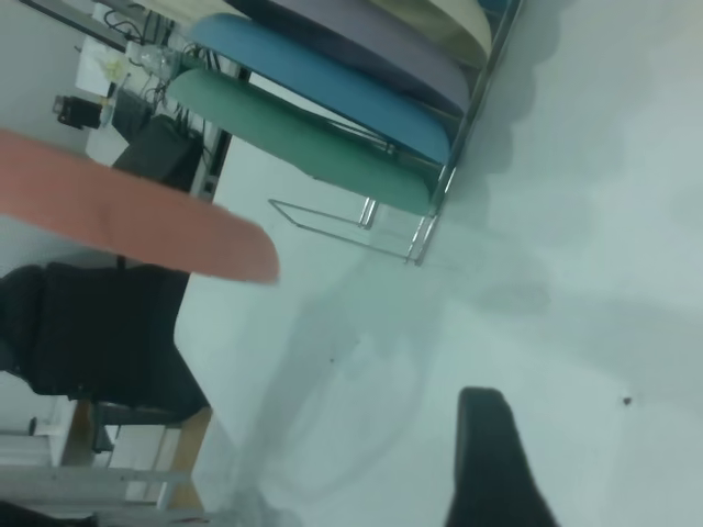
Question: The spot at (568, 304) to the spot at (346, 320), how far, in centimetres?
Answer: 24cm

Question: How do the spot at (568, 304) and the spot at (460, 312) compare, which is closer to the camera?
Answer: the spot at (568, 304)

Question: For the spot at (640, 346) and the spot at (324, 432), which is farther from the camera?
Answer: the spot at (324, 432)

